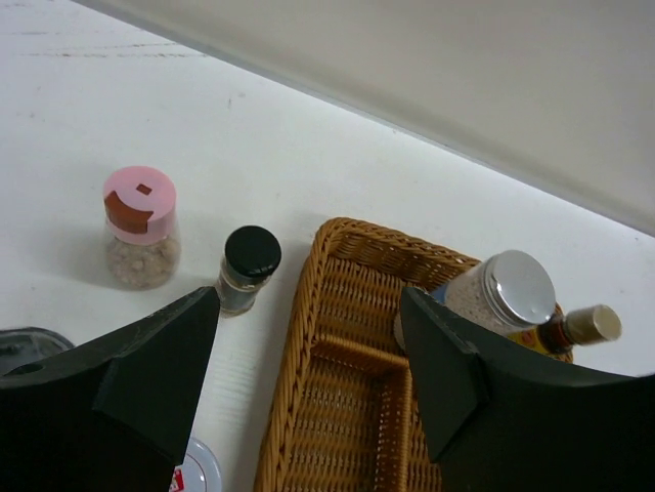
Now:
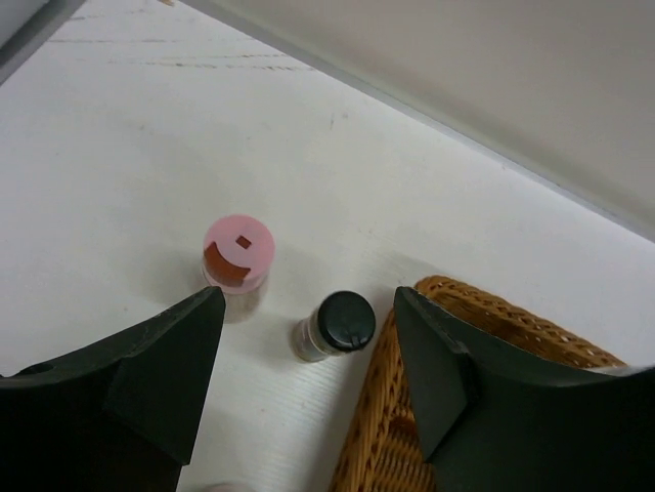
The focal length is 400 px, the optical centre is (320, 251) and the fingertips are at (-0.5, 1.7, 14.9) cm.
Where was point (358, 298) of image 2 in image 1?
[262, 230]
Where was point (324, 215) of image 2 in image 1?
[232, 183]
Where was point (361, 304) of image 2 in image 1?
[265, 234]
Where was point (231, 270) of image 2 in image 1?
[134, 214]
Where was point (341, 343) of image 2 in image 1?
[252, 271]
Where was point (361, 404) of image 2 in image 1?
[286, 344]
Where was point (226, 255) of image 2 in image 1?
[127, 201]
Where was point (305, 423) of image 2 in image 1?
[235, 372]
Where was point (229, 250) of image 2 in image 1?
[130, 197]
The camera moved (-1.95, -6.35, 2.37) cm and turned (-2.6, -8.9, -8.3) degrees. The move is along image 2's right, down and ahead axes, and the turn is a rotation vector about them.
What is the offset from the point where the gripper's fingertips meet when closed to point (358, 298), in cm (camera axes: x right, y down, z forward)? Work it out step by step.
Match in image 1: (262, 230)
Lens distortion: small
Without the rotation = (262, 230) rotated by (2.6, 8.9, 8.3) degrees = (329, 208)
Disparity in y = 208 - 298 = -90 px
Pixels from centre = 208 - 251 = -43 px
Depth = (focal length · move down - pixels from centre · move ahead) / disparity = (400 · (-6.35) - (-43) · 2.37) / (-90) = (-2540 - (-101.91)) / (-90) = -2438.09 / (-90) = 27.1 cm
Right of the camera = (x - centre x) · depth / focal length = (358 - 320) · 27.1 / 400 = 2.6 cm
Down from the camera = (y - centre y) · depth / focal length = (298 - 251) · 27.1 / 400 = 3.2 cm
Offset = (right, down, depth) - fingertips = (2.6, 3.2, 27.1) - (-0.5, 1.7, 14.9) = (3.1, 1.5, 12.2) cm
Between the fingers? no
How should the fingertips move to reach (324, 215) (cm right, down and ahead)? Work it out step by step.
Match in image 1: (232, 183)
Lens distortion: small
Without the rotation = (232, 183) rotated by (2.6, 8.9, 8.3) degrees = (307, 158)
Disparity in y = 158 - 215 = -57 px
Pixels from centre = 158 - 251 = -93 px
Depth = (focal length · move down - pixels from centre · move ahead) / disparity = (400 · (-6.35) - (-93) · 2.37) / (-57) = (-2540 - (-220.41)) / (-57) = -2319.59 / (-57) = 40.7 cm
Right of the camera = (x - centre x) · depth / focal length = (324 - 320) · 40.7 / 400 = 0.4 cm
Down from the camera = (y - centre y) · depth / focal length = (215 - 251) · 40.7 / 400 = -3.7 cm
Offset = (right, down, depth) - fingertips = (0.4, -3.7, 40.7) - (-0.5, 1.7, 14.9) = (0.9, -5.4, 25.8) cm
Between the fingers? no
